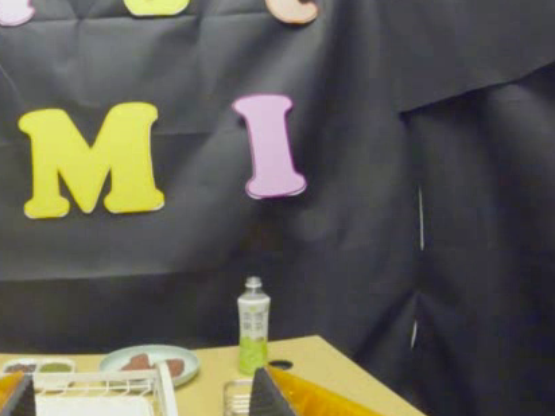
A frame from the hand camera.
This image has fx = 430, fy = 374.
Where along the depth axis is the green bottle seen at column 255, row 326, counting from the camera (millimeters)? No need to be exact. 792 mm
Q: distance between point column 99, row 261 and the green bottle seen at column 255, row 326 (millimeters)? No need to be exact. 446 mm
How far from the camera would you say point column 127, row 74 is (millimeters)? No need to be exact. 1027 mm
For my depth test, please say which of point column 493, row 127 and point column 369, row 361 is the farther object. point column 369, row 361
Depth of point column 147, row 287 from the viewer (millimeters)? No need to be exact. 1013 mm
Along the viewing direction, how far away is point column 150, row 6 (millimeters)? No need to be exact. 1061 mm
